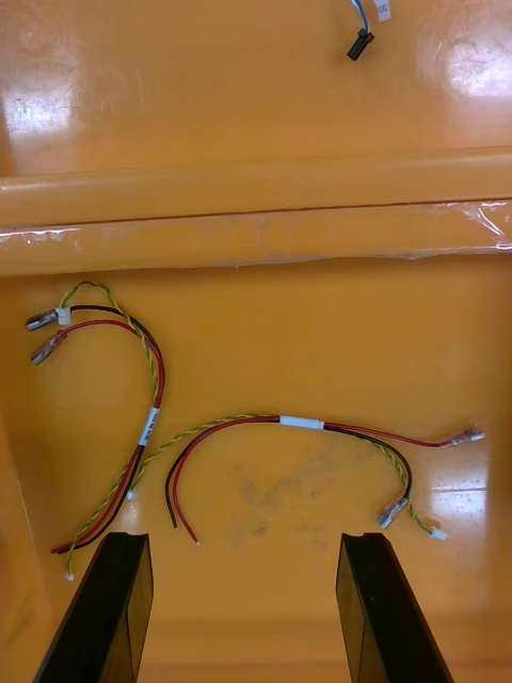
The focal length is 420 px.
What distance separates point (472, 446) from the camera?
0.742 ft

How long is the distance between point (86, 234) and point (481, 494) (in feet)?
0.792

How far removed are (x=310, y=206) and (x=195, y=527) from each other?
0.195 metres

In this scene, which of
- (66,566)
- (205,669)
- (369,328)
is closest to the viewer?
(369,328)

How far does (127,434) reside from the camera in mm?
227

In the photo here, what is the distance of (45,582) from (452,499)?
0.822 feet

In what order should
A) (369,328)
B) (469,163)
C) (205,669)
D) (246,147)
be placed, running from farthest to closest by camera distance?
(205,669) > (369,328) > (246,147) > (469,163)

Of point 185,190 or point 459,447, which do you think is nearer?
point 185,190

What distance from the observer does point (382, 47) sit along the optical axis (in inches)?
6.76

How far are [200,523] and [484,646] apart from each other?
0.203 metres

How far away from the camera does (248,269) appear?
7.88 inches

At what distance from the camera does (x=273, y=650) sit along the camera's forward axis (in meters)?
0.272

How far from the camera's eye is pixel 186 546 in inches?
9.80

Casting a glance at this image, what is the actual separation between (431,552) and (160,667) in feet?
0.638

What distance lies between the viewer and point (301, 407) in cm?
22.1

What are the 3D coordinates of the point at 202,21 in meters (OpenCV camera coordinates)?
(-0.018, -0.131, 0.170)

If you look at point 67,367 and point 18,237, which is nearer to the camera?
point 18,237

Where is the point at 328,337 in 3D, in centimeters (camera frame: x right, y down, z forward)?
(4.0, -0.2, 20.9)

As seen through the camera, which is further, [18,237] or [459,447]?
[459,447]

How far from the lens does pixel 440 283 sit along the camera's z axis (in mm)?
201

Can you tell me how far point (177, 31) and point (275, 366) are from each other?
0.502 feet

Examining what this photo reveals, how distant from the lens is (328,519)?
9.49 inches

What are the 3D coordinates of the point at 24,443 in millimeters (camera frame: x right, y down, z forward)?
(-123, 57, 231)
